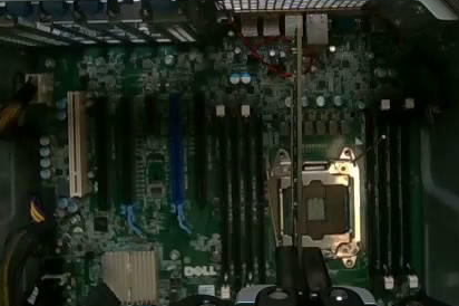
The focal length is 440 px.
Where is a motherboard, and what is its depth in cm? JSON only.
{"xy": [167, 141], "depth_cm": 37.3}
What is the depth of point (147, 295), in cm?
36.7
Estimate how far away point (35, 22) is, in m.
0.27
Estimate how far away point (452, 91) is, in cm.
31.7
